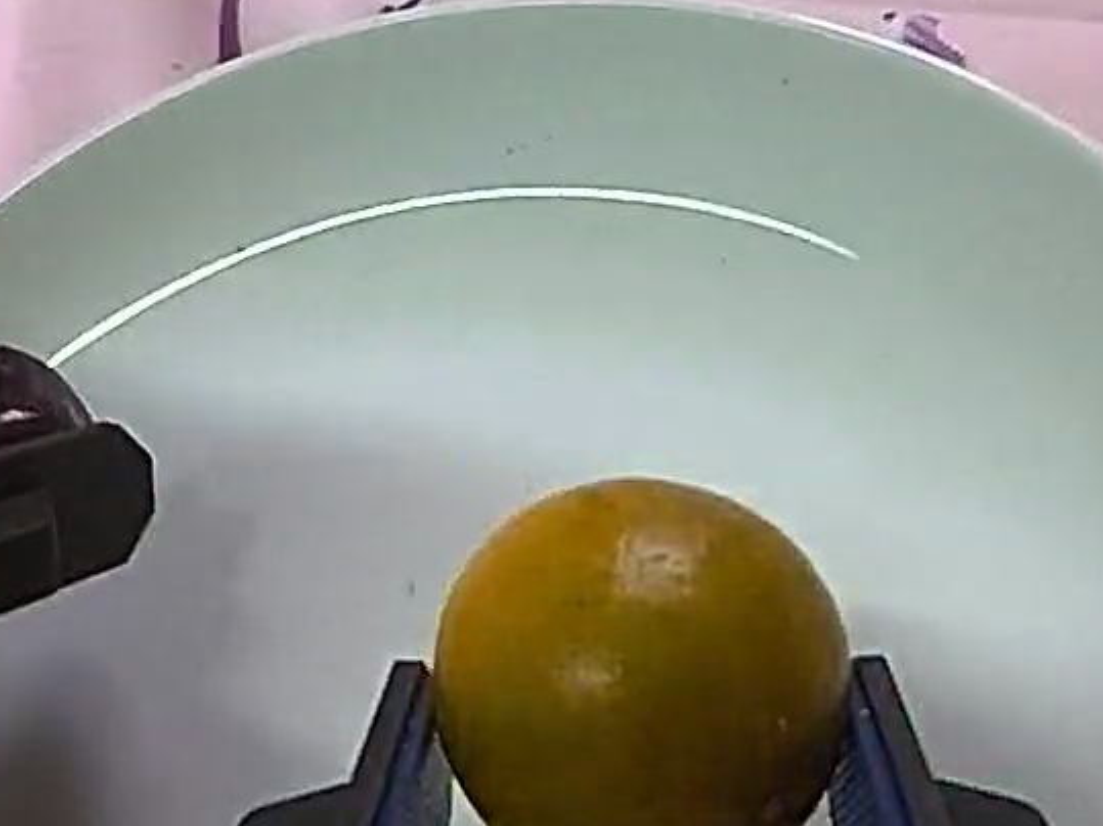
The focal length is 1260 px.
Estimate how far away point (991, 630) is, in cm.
15.4
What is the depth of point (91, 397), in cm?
19.8
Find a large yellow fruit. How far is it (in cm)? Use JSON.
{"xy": [635, 645], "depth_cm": 10.0}
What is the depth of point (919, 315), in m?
0.173
